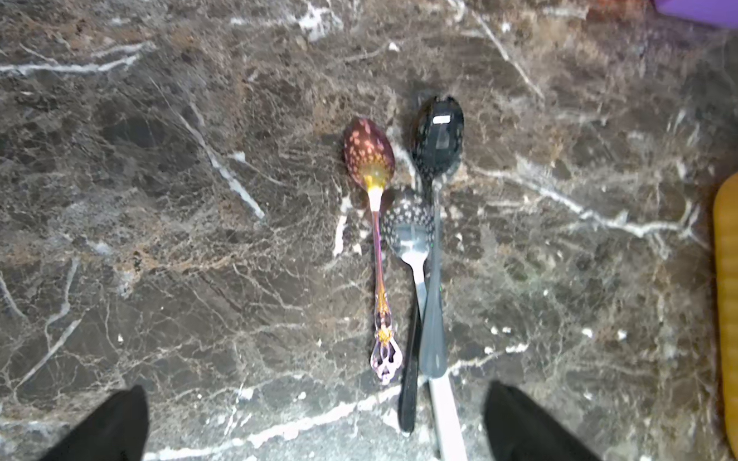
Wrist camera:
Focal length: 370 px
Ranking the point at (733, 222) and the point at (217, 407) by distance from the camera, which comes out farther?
Checking the point at (733, 222) against the point at (217, 407), the farther from the camera turns out to be the point at (733, 222).
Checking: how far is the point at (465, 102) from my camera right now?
The distance between the lens and the point at (465, 102) is 29.8 cm.
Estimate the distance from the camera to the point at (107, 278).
The point at (107, 278) appears at a camera distance of 20.9 cm.
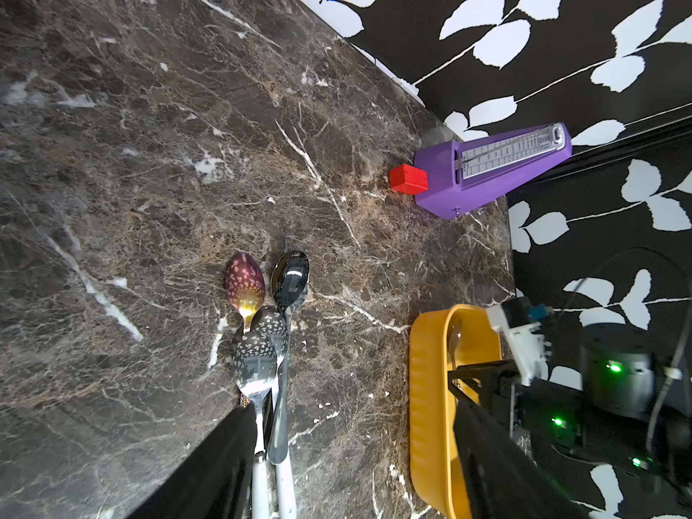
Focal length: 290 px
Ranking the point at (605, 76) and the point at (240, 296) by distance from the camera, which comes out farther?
Checking the point at (605, 76) against the point at (240, 296), the farther from the camera turns out to be the point at (605, 76).
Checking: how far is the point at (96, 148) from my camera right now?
The distance between the lens and the point at (96, 148) is 21.3 cm.
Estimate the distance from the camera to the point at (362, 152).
The point at (362, 152) appears at a camera distance of 40.2 cm.
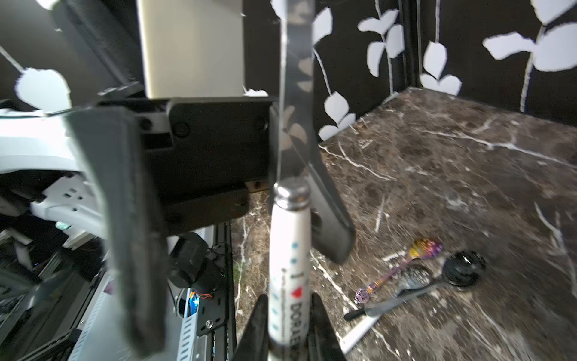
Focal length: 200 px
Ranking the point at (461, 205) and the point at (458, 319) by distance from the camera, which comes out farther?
Checking the point at (461, 205) against the point at (458, 319), the farther from the camera turns out to be the point at (461, 205).
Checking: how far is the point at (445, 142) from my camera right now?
The distance between the lens and the point at (445, 142) is 46.0 cm.
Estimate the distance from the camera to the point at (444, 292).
The point at (444, 292) appears at a camera distance of 29.0 cm.
